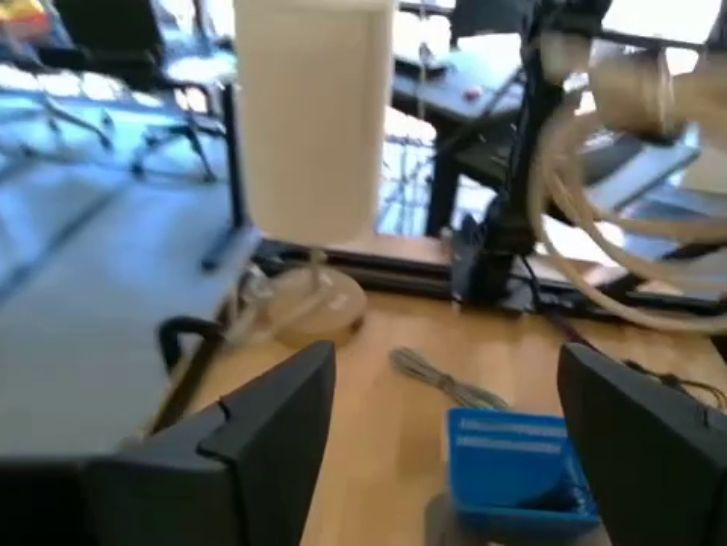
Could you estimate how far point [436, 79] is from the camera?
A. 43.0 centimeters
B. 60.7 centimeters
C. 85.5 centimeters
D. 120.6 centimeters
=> D. 120.6 centimeters
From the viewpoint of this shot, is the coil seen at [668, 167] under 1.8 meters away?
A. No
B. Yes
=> B. Yes
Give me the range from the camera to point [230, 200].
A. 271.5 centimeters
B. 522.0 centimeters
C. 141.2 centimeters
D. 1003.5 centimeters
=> A. 271.5 centimeters
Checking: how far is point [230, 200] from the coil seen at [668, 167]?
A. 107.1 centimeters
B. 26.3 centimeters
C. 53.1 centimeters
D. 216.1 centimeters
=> D. 216.1 centimeters
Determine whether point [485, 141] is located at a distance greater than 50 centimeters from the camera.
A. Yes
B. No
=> A. Yes
